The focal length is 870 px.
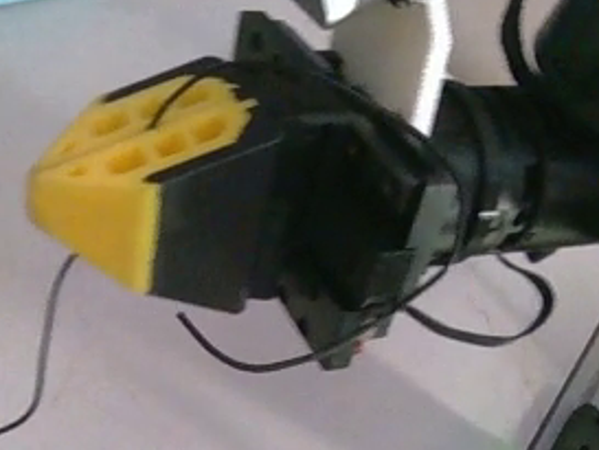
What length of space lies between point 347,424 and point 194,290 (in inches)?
10.57

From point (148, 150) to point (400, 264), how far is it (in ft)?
0.241

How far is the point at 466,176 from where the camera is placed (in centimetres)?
26.1

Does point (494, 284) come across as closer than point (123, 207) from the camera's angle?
No

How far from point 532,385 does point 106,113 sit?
0.422 meters

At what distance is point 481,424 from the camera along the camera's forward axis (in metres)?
0.541

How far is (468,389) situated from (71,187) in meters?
0.384

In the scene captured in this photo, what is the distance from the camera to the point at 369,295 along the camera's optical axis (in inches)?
9.28

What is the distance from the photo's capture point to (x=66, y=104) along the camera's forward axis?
518 mm

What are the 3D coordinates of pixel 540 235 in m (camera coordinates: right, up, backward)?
(0.077, -0.004, -0.284)

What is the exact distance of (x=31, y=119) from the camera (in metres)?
0.498

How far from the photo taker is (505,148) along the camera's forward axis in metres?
0.268

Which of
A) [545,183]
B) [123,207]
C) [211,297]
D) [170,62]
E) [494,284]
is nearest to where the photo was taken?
[123,207]

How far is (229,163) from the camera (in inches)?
8.82

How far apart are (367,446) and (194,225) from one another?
0.292 metres

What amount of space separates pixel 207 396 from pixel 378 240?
245 millimetres

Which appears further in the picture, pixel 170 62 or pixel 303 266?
pixel 170 62

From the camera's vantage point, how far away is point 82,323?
1.437 ft

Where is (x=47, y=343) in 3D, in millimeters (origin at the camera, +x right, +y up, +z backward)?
(-127, -59, -421)

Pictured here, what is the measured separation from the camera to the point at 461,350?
56.9 centimetres

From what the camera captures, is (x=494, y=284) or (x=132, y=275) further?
(x=494, y=284)

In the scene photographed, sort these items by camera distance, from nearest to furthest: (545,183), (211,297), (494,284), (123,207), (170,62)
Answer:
(123,207), (211,297), (545,183), (170,62), (494,284)

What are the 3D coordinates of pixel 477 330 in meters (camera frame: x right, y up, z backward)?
(0.119, -0.072, -0.589)
